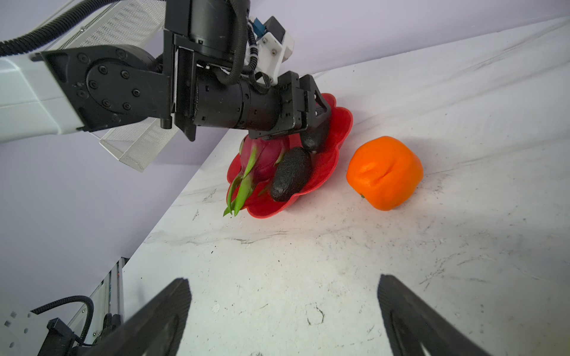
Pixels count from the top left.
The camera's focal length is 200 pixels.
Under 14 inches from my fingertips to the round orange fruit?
Yep
